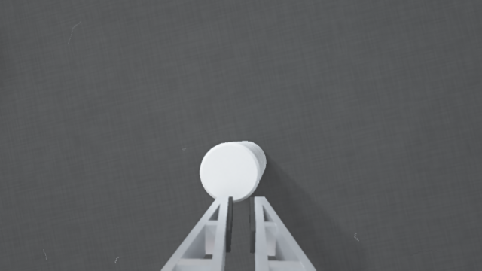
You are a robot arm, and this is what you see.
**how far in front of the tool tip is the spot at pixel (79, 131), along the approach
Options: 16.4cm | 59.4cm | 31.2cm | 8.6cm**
8.6cm

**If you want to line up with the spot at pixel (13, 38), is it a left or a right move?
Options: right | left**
left

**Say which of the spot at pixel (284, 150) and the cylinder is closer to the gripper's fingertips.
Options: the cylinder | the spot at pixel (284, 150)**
the cylinder

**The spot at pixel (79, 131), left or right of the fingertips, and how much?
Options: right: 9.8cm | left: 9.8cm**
left: 9.8cm

